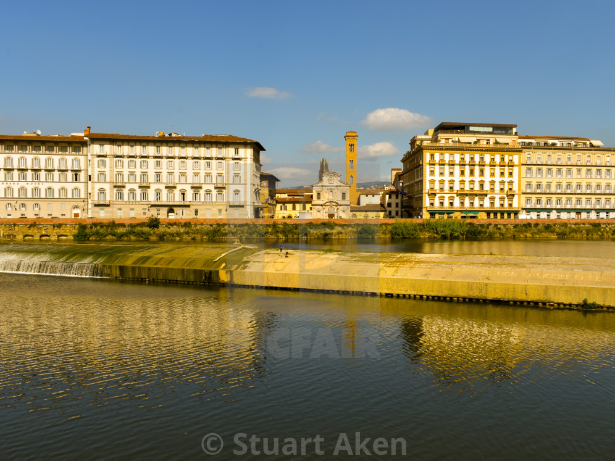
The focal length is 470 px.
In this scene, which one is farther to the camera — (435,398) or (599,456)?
(435,398)

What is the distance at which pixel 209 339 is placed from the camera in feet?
66.9

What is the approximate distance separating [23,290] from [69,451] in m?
23.9

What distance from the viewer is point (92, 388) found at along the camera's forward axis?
15.2 meters

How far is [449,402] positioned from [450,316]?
35.5ft

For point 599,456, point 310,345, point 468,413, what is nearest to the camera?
point 599,456

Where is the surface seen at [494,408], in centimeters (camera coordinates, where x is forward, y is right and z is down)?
(1422, 563, 536)

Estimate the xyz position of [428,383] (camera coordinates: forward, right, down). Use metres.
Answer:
(15.91, 4.07, 5.17)

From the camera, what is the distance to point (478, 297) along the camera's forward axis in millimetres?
27704

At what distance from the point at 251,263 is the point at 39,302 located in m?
13.5

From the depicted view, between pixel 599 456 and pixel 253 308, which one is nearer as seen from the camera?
pixel 599 456

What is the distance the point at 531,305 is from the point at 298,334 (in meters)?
14.2

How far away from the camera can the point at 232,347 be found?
19365 mm

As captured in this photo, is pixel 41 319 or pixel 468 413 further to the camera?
pixel 41 319

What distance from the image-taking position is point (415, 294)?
28.9 meters

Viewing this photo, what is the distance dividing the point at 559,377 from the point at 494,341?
165 inches

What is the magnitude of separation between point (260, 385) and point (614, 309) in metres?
20.5

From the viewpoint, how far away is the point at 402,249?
58.6 m

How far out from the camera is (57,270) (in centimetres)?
3933

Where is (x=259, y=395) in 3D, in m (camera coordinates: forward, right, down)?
(14.81, -1.53, 5.22)

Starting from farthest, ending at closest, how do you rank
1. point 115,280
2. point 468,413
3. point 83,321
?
point 115,280 → point 83,321 → point 468,413

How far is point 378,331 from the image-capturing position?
21.8 metres

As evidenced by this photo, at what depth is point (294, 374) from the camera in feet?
54.1
